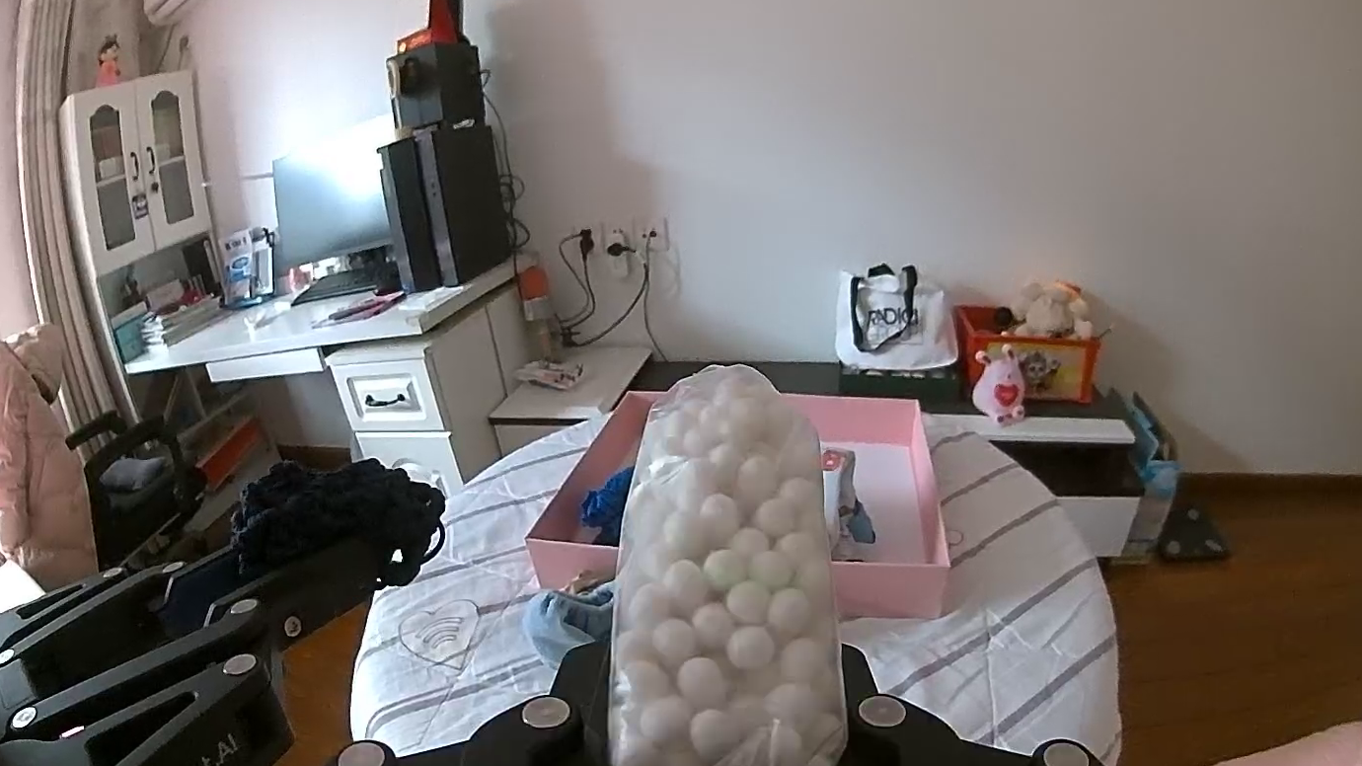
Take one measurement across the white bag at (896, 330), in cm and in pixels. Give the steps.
Real size ≈ 23.1 cm
Edge pixels: (896, 272), (896, 369)
Size in the image = 369 - 272 = 97 px
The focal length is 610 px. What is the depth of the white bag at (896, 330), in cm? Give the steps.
Distance = focal length × real size / size in the image = 610 × 23.1 / 97 = 145.3 cm
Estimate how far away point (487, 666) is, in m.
0.368
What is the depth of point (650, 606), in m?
0.077
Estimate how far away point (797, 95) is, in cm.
129.1
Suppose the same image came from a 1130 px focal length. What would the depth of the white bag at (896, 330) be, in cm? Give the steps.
Distance = focal length × real size / size in the image = 1130 × 23.1 / 97 = 269.1 cm
